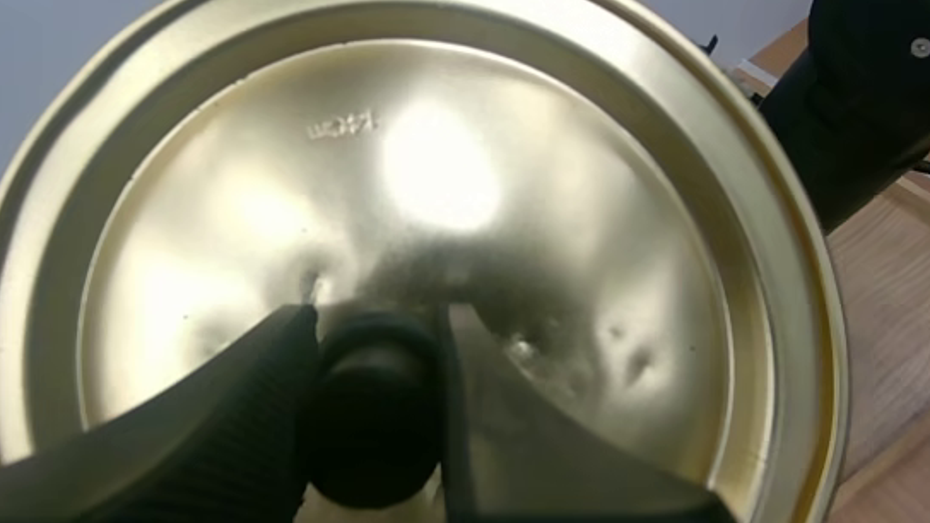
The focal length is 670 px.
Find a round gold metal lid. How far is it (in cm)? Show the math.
Location: (411, 123)
Edges: (5, 177), (832, 282)
Apparent size = √((832 − 5)² + (282 − 177)²) = 834 px
True size ≈ 15.7 cm
Distance from the camera = focal length × true size / apparent size = 670 × 15.7 / 834 = 12.6 cm
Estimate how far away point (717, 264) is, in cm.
13.2
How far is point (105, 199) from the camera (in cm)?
13.4
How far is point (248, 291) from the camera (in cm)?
13.5
